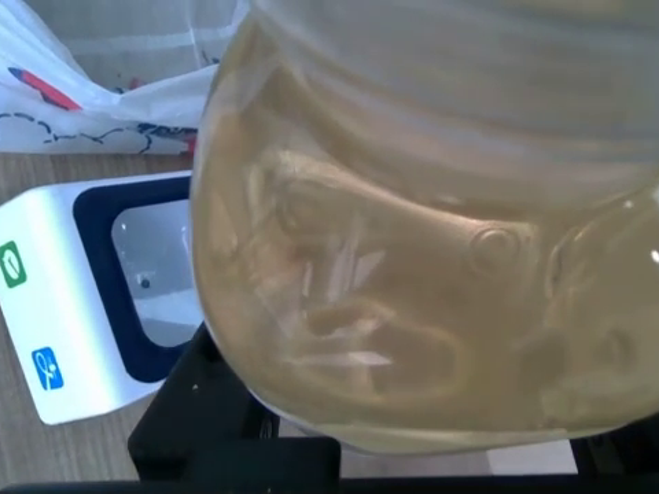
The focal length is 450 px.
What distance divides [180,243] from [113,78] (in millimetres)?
130

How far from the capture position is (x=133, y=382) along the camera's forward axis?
0.188 metres

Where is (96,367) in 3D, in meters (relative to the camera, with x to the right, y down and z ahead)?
(-0.091, 0.047, 0.184)

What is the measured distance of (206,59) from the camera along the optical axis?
1.096 ft

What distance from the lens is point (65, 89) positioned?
0.196 meters

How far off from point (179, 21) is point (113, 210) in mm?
193

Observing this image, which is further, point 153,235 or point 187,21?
point 187,21

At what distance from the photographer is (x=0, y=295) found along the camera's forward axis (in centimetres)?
20.5

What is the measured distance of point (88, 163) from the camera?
0.817 ft

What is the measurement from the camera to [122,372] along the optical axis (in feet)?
0.610

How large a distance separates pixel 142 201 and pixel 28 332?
72 mm

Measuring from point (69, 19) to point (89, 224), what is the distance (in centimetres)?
15.5

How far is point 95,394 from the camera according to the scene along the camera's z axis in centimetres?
18.5

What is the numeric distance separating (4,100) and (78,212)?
59 mm

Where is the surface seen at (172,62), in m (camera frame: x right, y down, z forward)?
(-0.106, -0.126, 0.312)

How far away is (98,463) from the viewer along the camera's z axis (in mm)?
222

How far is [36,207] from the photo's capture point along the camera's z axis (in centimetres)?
18.5

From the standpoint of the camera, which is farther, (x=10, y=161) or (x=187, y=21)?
(x=187, y=21)

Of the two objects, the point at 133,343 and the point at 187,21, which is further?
the point at 187,21

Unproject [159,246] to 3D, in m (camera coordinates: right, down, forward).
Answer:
(-0.077, 0.000, 0.211)
